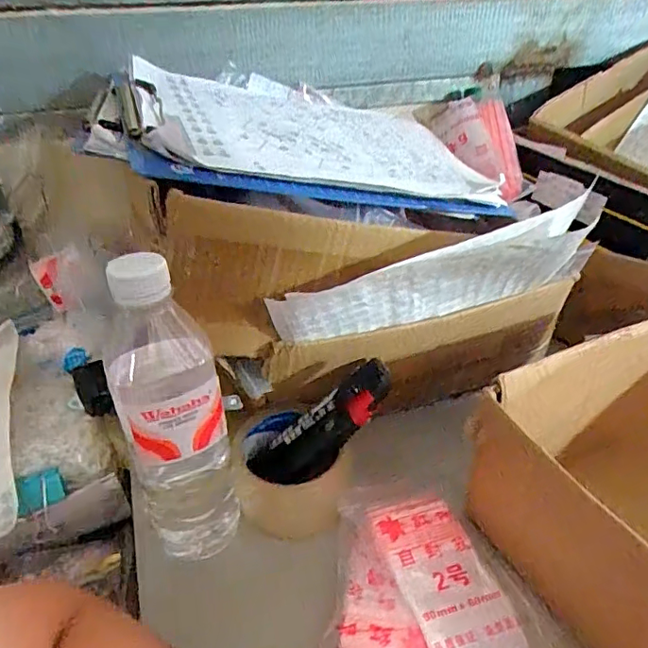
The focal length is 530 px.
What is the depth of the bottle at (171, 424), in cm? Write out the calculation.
Edge pixels: (126, 254), (216, 554)
Physical span ≈ 19.8 cm
Apparent span = √((216 − 126)² + (554 − 254)²) = 313 px
Distance from the camera = focal length × physical span ÷ apparent span = 530 × 19.8 ÷ 313 = 33.5 cm
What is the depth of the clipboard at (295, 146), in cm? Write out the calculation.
Edge pixels: (90, 127), (498, 184)
Physical span ≈ 37.0 cm
Apparent span = √((498 − 90)² + (184 − 127)²) = 412 px
Distance from the camera = focal length × physical span ÷ apparent span = 530 × 37.0 ÷ 412 = 47.6 cm
